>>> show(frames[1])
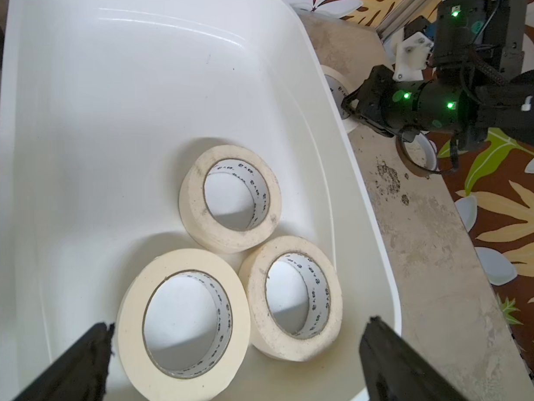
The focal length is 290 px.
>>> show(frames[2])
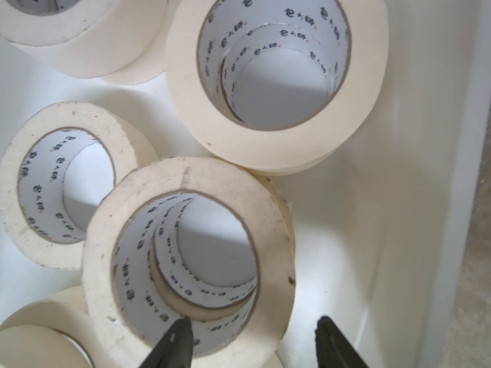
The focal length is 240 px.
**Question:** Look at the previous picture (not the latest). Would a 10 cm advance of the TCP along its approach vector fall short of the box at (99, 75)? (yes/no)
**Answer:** yes

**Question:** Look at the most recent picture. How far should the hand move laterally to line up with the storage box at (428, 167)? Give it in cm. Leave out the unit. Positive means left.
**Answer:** -8.3

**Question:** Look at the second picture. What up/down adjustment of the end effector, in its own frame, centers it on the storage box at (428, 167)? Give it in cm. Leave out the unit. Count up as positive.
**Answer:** +4.8

